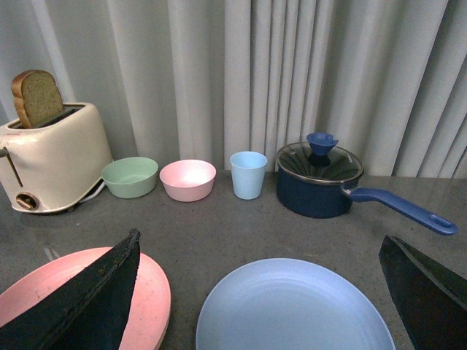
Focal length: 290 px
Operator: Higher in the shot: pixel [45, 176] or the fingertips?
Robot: pixel [45, 176]
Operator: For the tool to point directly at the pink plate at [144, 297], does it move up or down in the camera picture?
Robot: down
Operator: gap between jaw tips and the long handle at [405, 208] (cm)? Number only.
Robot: 41.6
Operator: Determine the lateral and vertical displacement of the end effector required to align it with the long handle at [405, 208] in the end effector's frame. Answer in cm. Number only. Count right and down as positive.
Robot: (24.8, 18.5)
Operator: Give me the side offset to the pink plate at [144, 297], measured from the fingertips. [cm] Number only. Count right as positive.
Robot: -12.5
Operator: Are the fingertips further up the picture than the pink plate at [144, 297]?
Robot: yes
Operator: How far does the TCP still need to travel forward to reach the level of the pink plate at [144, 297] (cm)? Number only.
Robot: 17.3
